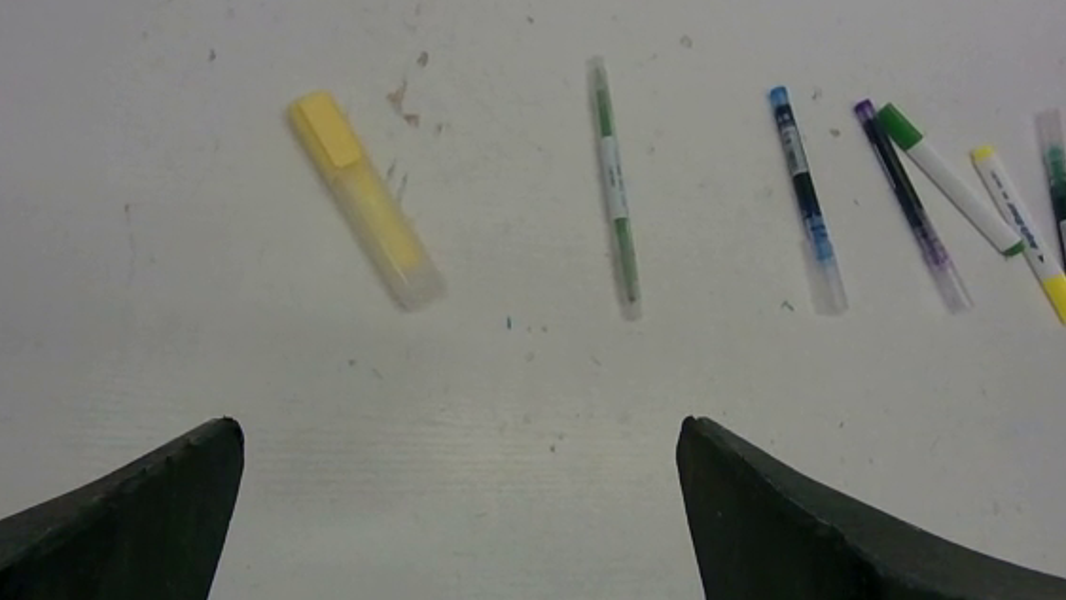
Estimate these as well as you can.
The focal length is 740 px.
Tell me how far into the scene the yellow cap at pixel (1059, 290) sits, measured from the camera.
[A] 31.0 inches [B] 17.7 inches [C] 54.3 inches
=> [B] 17.7 inches
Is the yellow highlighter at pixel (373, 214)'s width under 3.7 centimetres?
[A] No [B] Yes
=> [B] Yes
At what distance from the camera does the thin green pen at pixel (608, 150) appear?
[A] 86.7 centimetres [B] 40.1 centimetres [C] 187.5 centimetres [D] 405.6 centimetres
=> [B] 40.1 centimetres
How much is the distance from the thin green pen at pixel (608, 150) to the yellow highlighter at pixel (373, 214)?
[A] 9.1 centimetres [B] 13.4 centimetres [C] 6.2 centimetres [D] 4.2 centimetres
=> [B] 13.4 centimetres
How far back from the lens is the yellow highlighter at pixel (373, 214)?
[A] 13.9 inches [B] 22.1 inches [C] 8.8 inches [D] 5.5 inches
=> [A] 13.9 inches
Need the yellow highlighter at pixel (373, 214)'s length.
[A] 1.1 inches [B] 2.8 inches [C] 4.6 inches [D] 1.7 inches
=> [C] 4.6 inches
